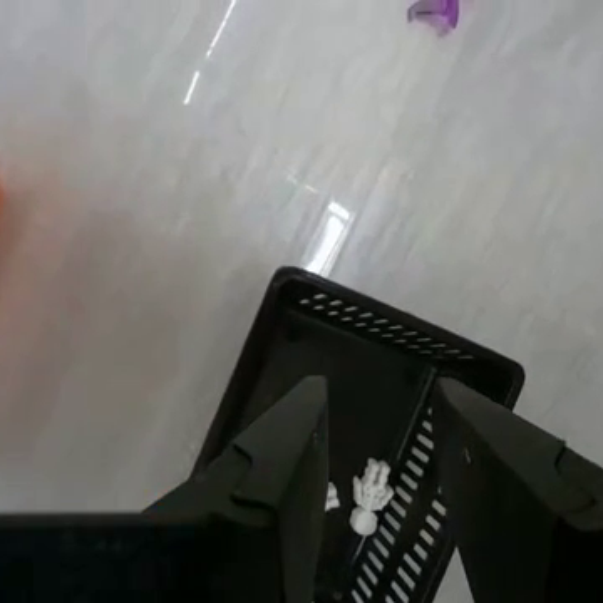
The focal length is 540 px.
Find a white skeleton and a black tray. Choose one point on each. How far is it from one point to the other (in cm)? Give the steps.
White skeleton: pixel (374, 493), depth ≈ 25.6 cm
Black tray: pixel (325, 332), depth ≈ 25.3 cm
Gap across the image ≈ 7.9 cm
Depth gap = 25.6 − 25.3 = 0.3 cm
Straight-line distance = √(gap across the image² + depth gap²) = √(7.9² + 0.3²) = 7.9 cm
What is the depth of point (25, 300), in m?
0.228
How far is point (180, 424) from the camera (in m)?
0.246
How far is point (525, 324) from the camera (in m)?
0.281
